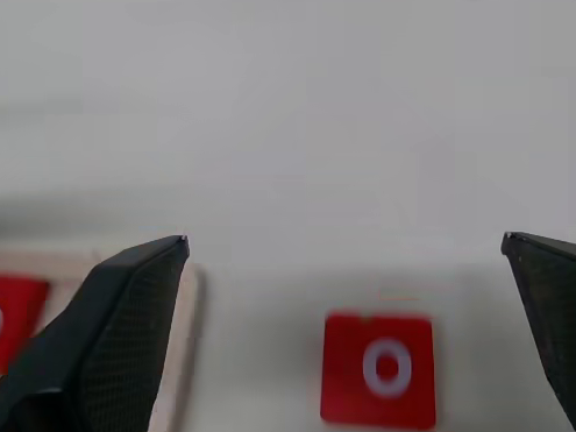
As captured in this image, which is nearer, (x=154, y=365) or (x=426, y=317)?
(x=154, y=365)

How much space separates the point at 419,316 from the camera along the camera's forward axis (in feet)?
0.496

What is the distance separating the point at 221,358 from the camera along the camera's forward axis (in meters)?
0.157

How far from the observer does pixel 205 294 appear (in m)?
0.167

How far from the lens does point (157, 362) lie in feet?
0.279

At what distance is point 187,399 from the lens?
0.153 metres

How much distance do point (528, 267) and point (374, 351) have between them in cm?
6.0

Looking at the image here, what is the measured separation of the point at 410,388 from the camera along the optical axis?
13.3cm

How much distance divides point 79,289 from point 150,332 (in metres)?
0.015

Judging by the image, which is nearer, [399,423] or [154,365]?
[154,365]

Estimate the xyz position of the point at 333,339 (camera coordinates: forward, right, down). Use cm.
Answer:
(14.5, 1.4, 3.9)

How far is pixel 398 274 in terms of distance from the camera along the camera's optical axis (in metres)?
0.160

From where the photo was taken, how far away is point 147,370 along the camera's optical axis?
0.079 metres

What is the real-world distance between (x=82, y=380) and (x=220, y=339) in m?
0.103

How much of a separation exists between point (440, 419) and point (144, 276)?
104mm

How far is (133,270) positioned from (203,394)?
3.59 inches

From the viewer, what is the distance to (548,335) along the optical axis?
0.280 ft

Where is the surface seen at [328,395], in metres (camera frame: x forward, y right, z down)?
(0.138, 0.012, 0.054)

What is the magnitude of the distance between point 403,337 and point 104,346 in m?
0.098

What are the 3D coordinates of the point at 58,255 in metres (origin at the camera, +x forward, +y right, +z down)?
(0.175, -0.087, 0.015)
